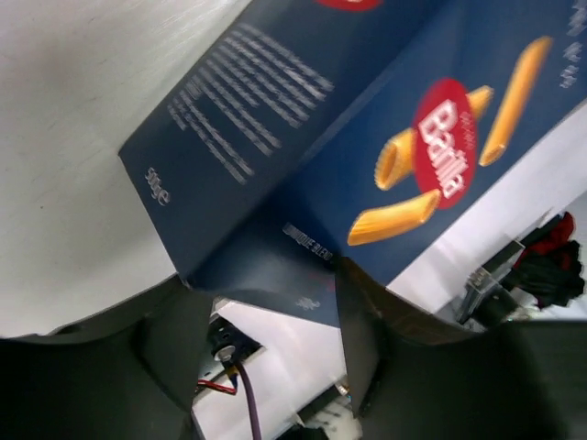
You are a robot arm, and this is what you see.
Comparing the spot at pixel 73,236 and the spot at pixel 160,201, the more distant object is the spot at pixel 73,236.
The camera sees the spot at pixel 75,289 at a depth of 18.2 cm.
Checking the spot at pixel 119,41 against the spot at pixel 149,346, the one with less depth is the spot at pixel 149,346.
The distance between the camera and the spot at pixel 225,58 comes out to 12.8 cm.
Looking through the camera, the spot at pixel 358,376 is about 9.4 cm away.
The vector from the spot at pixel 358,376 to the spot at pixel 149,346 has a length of 5.3 cm.
